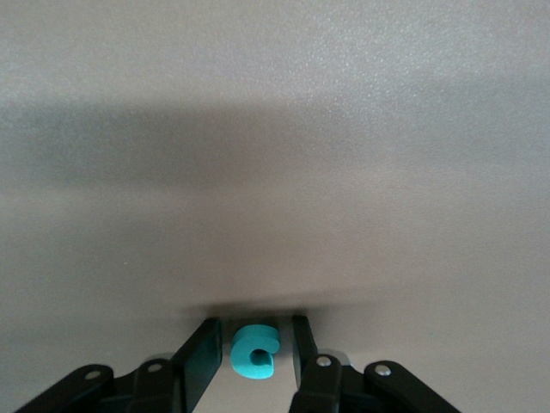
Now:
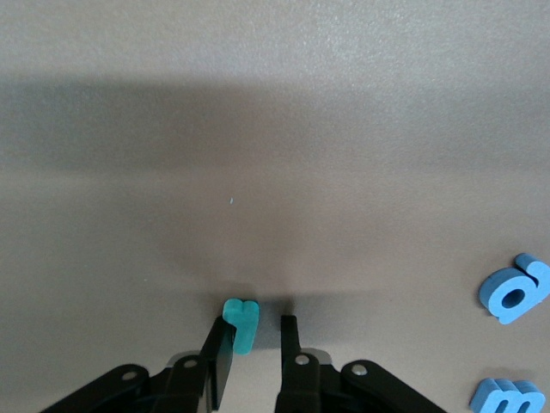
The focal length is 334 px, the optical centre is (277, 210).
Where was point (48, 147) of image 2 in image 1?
[294, 307]
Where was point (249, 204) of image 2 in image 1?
[444, 335]
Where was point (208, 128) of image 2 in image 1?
[420, 283]
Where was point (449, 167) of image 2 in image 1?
out of view
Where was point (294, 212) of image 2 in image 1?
[479, 338]
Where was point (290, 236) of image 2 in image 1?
[473, 356]
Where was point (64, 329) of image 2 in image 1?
out of view
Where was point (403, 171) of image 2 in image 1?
out of view
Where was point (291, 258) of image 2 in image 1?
[473, 373]
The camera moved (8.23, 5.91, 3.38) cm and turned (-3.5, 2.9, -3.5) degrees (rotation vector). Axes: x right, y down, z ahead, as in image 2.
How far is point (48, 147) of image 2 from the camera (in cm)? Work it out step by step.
Same point in image 1: (294, 307)
Lens distortion: small
Corrected for the turn = (294, 307) rotated by (3.5, -2.9, 3.5) degrees = (272, 285)
Shift in x = 272 - 48 = 224 px
Pixels from centre = 272 - 277 = -5 px
Depth = (focal length × move right - pixels from centre × move ahead) / shift = (334 × 8.23 - (-5) × 3.38) / 224 = (2748.82 - (-16.9)) / 224 = 2765.72 / 224 = 12.3 cm
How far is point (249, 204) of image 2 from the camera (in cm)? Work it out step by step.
Same point in image 1: (444, 335)
Lens distortion: small
Corrected for the turn = (444, 335) rotated by (3.5, -2.9, 3.5) degrees = (413, 319)
Shift in x = 413 - 249 = 164 px
Pixels from centre = 413 - 277 = 136 px
Depth = (focal length × move right - pixels from centre × move ahead) / shift = (334 × 8.23 - 136 × 3.38) / 164 = (2748.82 - 459.68) / 164 = 2289.14 / 164 = 14.0 cm
